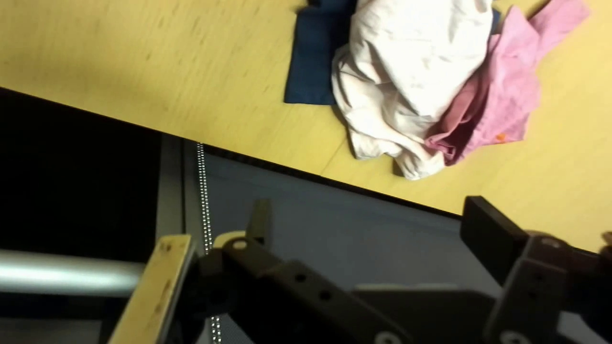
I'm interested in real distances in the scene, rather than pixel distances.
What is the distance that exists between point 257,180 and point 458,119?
31.4 centimetres

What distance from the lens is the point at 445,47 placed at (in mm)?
404

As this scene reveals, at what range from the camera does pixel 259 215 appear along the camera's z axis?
13.5 centimetres

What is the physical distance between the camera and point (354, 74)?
451mm

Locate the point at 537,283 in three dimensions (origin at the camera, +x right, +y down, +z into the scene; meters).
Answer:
(0.059, 0.028, 0.090)

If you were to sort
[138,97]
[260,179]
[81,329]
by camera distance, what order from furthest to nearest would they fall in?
[260,179] > [138,97] > [81,329]

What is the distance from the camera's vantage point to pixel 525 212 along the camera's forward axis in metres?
0.86

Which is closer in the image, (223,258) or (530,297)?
(530,297)

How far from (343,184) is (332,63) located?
25.3 centimetres

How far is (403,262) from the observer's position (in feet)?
2.12

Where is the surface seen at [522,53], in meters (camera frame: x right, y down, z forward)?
(0.287, -0.160, 0.468)

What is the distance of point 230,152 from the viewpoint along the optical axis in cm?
54.6

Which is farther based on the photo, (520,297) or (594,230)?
(594,230)

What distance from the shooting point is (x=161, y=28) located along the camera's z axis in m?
0.40

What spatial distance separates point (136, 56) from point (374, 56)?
27.8cm

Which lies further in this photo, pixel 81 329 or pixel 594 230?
pixel 594 230

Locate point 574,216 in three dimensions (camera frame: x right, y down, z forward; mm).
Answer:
(714, 116, 938)

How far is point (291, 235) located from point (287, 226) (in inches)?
0.65

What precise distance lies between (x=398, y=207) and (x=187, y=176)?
1.395 ft

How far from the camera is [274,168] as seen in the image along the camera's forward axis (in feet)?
1.93

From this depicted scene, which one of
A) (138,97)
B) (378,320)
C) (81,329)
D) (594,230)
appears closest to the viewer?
(378,320)

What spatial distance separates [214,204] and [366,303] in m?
0.45

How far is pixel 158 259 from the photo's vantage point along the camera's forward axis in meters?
0.10
